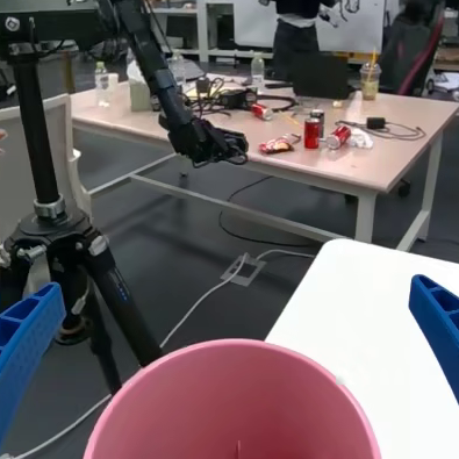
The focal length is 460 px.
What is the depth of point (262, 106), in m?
2.02
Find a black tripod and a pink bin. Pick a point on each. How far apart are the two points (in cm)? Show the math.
Black tripod: at (74, 256), depth: about 68.9 cm
Pink bin: at (170, 446), depth: about 31.7 cm
Gap in the image plane: about 21.0 cm
Depth gap = 68.9 - 31.7 = 37.2 cm
Total distance = sqrt(gap in the image plane^2 + depth gap^2) = sqrt(21.0^2 + 37.2^2) = 42.7 cm
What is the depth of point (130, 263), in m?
2.26
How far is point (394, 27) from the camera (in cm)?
292.5
